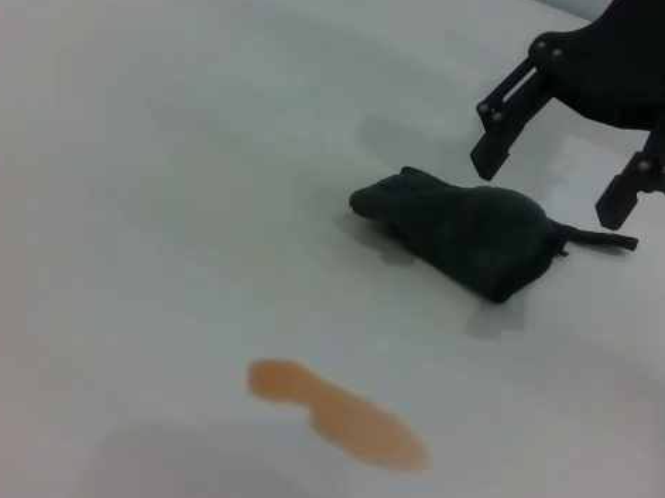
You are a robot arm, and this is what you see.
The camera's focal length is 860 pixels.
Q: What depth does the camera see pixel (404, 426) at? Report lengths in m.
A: 0.388
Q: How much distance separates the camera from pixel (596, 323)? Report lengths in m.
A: 0.488
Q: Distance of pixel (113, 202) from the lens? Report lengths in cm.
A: 45.2
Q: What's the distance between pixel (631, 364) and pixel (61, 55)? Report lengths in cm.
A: 39.2
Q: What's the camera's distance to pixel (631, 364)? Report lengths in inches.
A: 18.4
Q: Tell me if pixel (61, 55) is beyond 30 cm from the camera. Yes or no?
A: yes
